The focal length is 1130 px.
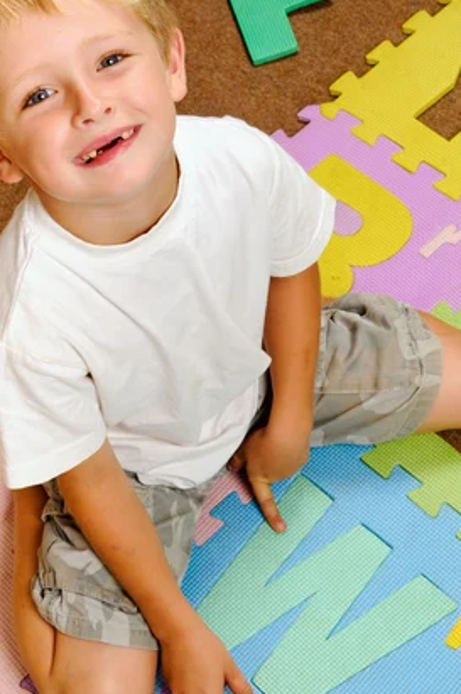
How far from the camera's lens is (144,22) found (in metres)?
0.83

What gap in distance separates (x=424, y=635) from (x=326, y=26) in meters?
0.84

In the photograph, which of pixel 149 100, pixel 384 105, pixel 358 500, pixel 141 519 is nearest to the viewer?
pixel 149 100

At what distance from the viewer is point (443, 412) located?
1178 mm

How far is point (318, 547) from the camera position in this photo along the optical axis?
1.16m

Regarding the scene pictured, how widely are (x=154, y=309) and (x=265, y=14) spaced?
77 centimetres

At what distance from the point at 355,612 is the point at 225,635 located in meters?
0.13

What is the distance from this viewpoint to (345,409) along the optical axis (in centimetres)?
117

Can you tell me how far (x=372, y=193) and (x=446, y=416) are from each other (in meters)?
0.33

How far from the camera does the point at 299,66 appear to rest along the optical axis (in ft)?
4.96

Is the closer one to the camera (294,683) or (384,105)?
(294,683)

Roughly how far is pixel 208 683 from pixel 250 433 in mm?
260

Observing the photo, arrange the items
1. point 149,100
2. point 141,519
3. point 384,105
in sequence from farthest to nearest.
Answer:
point 384,105, point 141,519, point 149,100

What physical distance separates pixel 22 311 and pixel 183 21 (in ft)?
2.68

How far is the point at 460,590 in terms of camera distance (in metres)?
1.13

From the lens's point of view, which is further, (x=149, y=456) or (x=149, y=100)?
(x=149, y=456)

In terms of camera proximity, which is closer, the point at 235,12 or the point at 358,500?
the point at 358,500

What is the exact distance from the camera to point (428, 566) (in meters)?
1.14

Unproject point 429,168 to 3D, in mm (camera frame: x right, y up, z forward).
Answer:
(245, 220, 1397)

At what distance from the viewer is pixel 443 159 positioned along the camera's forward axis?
140cm

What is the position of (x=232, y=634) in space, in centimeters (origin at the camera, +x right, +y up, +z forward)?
(0, -28, 112)

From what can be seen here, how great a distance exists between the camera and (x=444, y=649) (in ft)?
3.59

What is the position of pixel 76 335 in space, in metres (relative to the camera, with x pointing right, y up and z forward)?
(-0.12, 0.01, 0.88)
